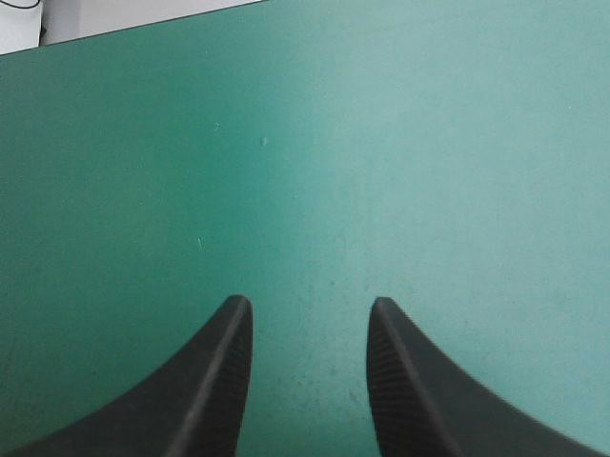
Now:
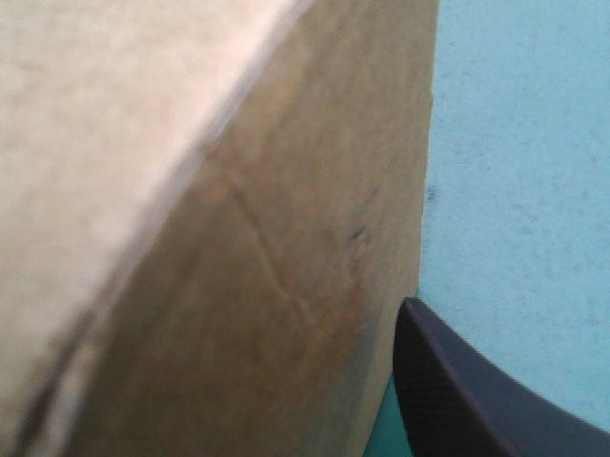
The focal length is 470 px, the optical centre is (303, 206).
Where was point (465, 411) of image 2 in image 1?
on the gripper
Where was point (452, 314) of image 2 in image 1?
out of view
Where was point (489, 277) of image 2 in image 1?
out of view
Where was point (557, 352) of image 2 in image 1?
out of view
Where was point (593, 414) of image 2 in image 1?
out of view
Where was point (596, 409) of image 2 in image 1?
out of view
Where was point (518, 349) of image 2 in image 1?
out of view
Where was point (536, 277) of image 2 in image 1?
out of view
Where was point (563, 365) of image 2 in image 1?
out of view
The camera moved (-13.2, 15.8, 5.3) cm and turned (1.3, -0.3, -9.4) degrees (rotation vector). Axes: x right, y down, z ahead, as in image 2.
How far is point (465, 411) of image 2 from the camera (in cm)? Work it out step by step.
In image 1: it moves with the camera, so can't triangulate
Estimated depth ≈ 7.5 cm
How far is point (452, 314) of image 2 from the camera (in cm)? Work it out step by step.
In image 1: out of view, so can't triangulate
Estimated depth ≈ 21.2 cm
